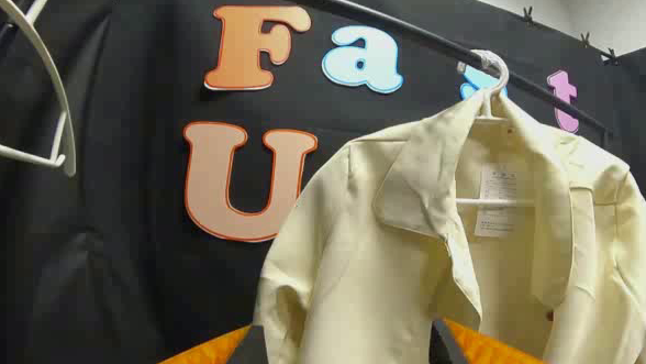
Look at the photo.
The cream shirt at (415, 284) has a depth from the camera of 34 centimeters.
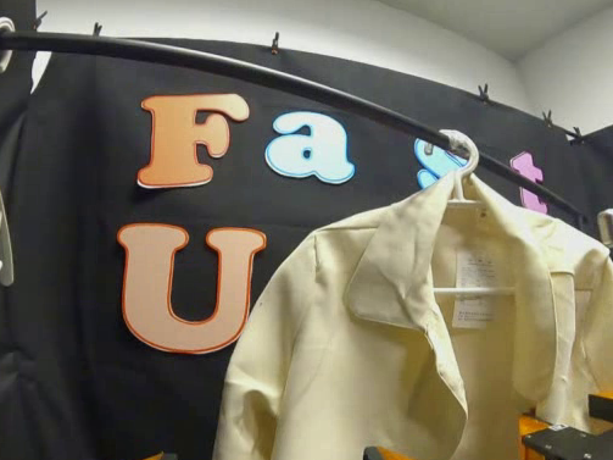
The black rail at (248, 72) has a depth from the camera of 30 centimeters.
